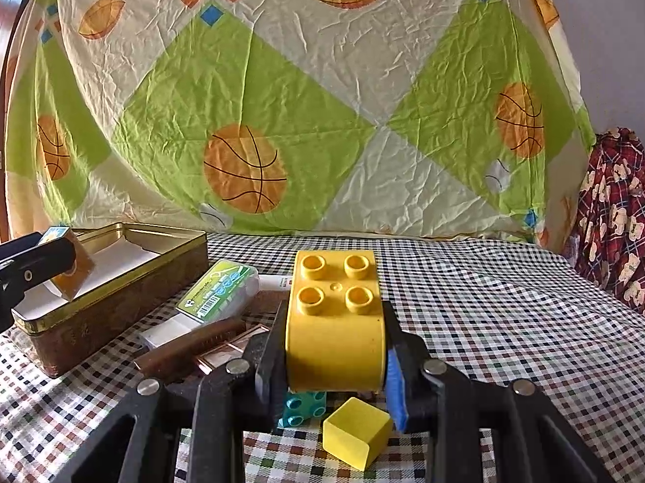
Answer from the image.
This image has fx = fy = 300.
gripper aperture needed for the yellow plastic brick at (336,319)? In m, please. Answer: Roughly 0.030 metres.
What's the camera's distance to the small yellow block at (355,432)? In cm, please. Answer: 12.3 centimetres, roughly.
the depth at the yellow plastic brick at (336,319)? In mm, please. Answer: The depth is 92 millimetres.
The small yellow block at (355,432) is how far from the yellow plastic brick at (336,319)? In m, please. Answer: Close to 0.077 metres.
